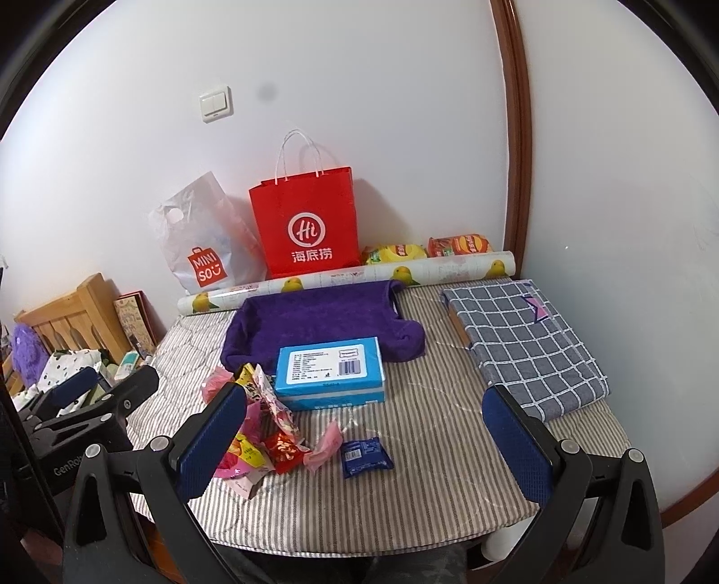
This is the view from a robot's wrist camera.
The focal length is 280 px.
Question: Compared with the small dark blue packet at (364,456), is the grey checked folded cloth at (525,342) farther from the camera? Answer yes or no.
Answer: Yes.

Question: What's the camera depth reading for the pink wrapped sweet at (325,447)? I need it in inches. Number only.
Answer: 11.9

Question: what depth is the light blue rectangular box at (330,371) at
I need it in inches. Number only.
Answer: 15.1

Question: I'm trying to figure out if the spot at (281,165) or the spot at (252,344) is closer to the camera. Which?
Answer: spot at (252,344)

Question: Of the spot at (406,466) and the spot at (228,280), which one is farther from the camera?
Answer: spot at (228,280)

